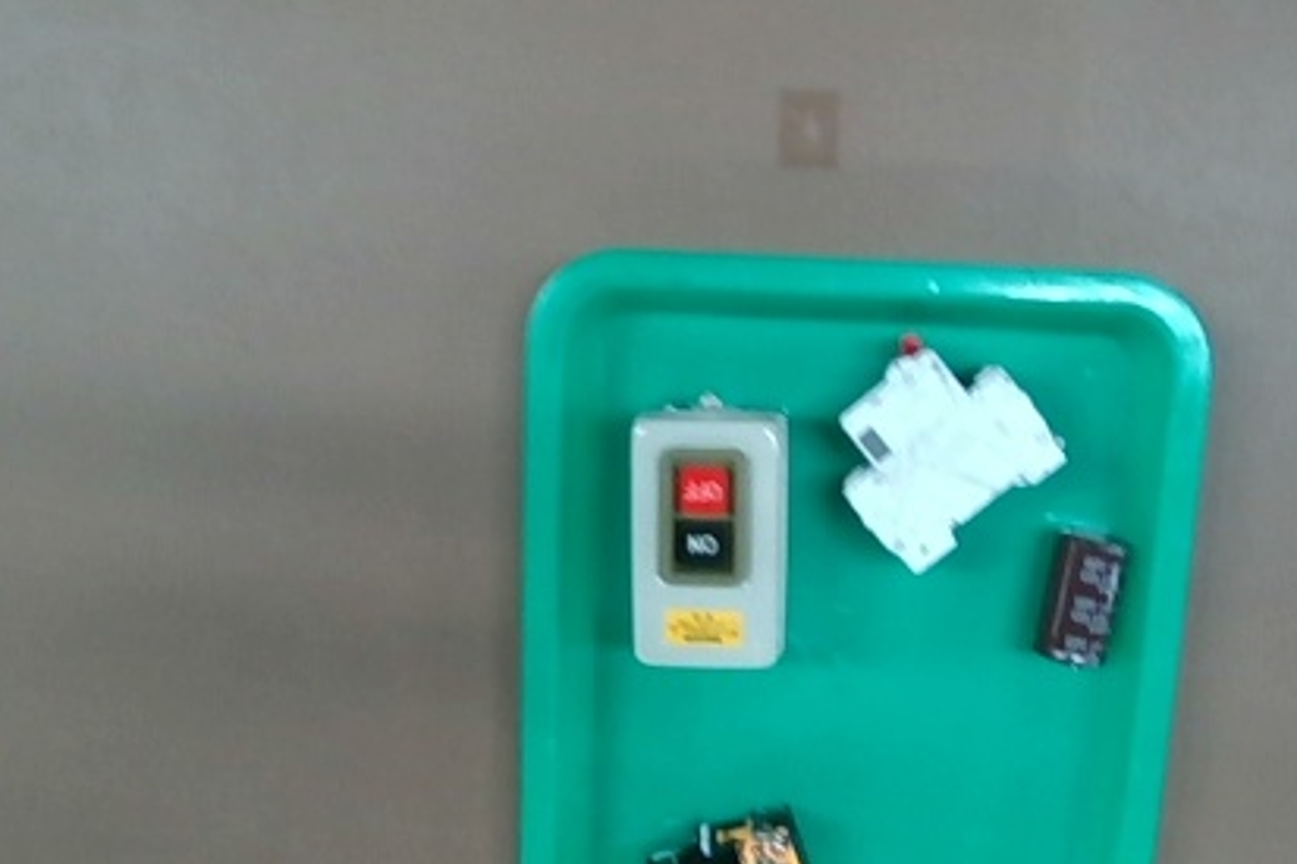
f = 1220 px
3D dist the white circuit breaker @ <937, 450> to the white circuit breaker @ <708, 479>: 9 centimetres
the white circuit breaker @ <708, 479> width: 6 centimetres
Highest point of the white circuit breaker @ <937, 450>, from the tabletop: 4 centimetres
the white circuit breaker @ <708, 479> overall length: 10 centimetres
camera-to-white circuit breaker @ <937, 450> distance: 46 centimetres
